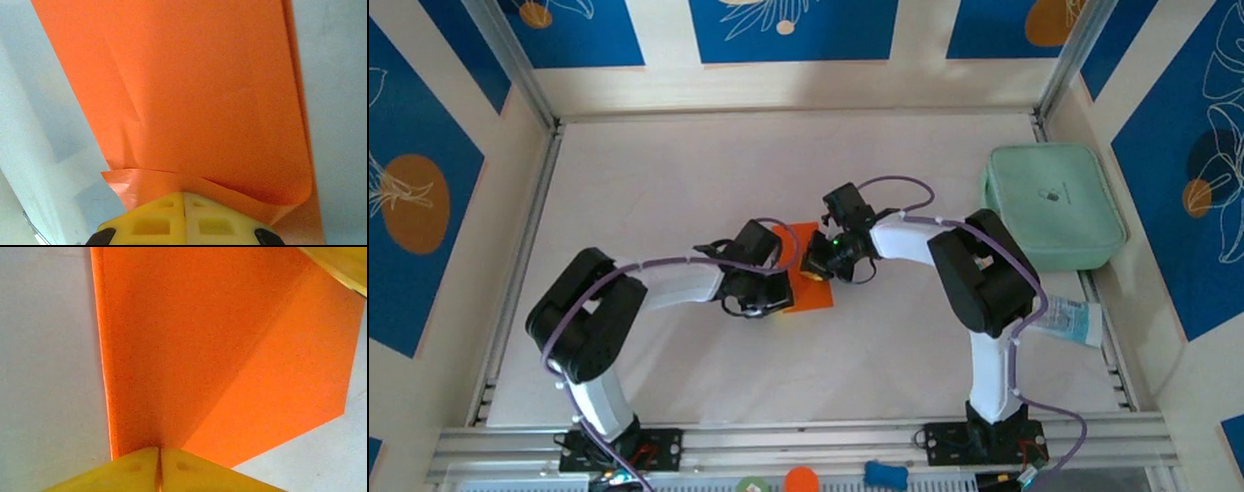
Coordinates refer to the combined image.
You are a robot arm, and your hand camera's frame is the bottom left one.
[request] Gripper-frame vertical error to the orange paper near 204,304 (cm)? Count down as positive.
[reply] -4.3
[request] how much further does the gripper need to advance to be level with the orange paper near 204,304
I need it in cm.
[reply] 1.0
[request] lateral delta fingertips to the orange paper near 204,304
I need it in cm. Positive means right.
[reply] +1.1
